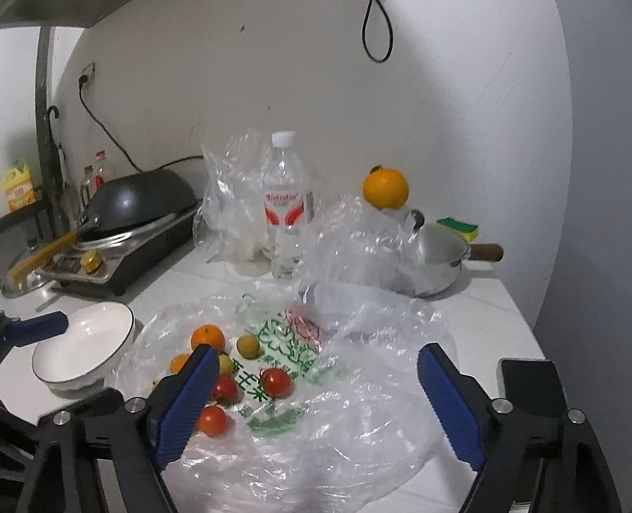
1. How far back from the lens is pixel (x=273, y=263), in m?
0.403m
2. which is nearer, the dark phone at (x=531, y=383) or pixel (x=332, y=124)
the dark phone at (x=531, y=383)
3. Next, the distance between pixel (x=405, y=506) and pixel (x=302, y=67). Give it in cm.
76.7cm
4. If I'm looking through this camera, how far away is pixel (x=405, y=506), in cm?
14.1cm
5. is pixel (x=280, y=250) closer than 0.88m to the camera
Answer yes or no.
yes
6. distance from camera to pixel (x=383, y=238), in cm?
27.7cm
